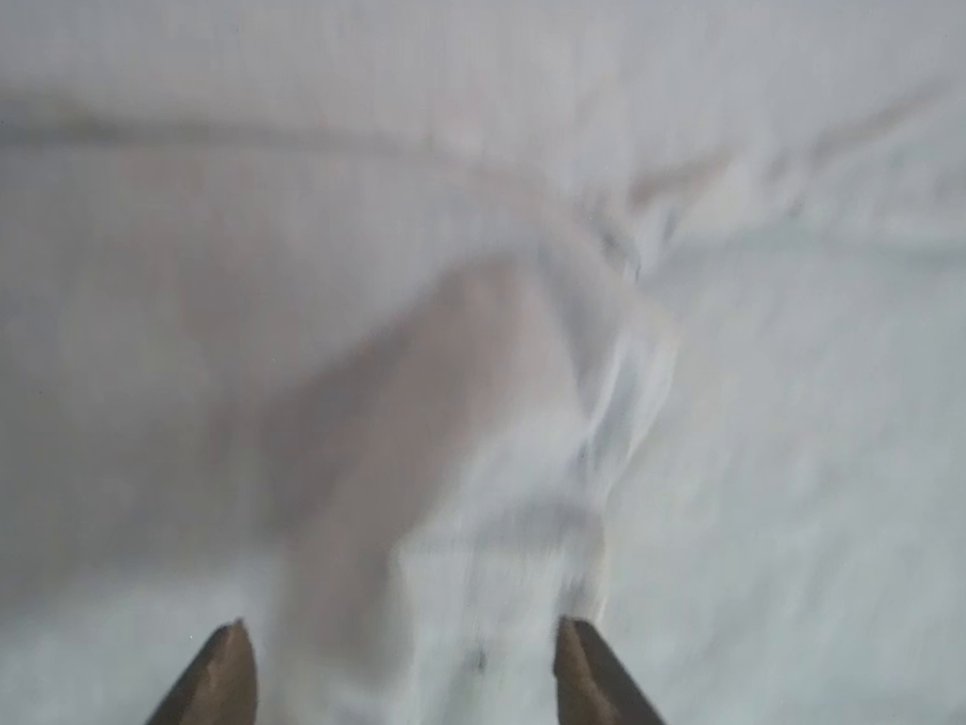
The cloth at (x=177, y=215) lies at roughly 14.6 cm from the camera.
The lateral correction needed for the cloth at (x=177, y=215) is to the left.
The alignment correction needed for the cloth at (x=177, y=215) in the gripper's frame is 5.1 cm left and 3.8 cm up.
